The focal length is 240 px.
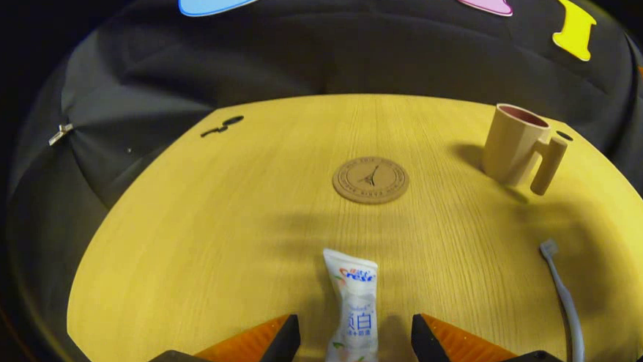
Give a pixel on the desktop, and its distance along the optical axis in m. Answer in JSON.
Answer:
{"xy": [197, 232], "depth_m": 0.239}

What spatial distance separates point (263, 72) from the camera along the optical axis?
1.693 ft

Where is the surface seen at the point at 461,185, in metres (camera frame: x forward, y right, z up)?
(0.252, 0.170, -0.002)

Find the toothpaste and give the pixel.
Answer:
(351,343)

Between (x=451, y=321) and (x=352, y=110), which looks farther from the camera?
(x=352, y=110)

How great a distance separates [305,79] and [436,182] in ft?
1.432

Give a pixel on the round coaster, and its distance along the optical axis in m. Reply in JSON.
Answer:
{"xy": [370, 179], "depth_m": 0.272}

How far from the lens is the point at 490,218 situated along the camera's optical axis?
20.4 centimetres

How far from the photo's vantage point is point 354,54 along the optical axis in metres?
0.463

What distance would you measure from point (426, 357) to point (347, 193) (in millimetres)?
199

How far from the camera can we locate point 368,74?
50.2 centimetres

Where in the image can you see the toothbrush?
(563,298)

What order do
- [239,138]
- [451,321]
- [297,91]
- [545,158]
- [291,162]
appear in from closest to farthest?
[451,321], [545,158], [291,162], [239,138], [297,91]

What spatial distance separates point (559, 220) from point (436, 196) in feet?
0.604

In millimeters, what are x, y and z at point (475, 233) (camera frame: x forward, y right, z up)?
(192, 153, -55)

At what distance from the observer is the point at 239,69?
0.505 m

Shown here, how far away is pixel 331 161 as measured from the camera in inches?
12.57

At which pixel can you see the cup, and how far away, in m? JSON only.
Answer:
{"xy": [521, 148], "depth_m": 0.205}

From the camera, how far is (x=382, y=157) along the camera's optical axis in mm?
307

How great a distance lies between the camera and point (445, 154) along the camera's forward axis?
0.309m

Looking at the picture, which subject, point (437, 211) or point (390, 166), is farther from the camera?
point (390, 166)

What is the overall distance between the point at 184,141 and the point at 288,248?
42.4cm
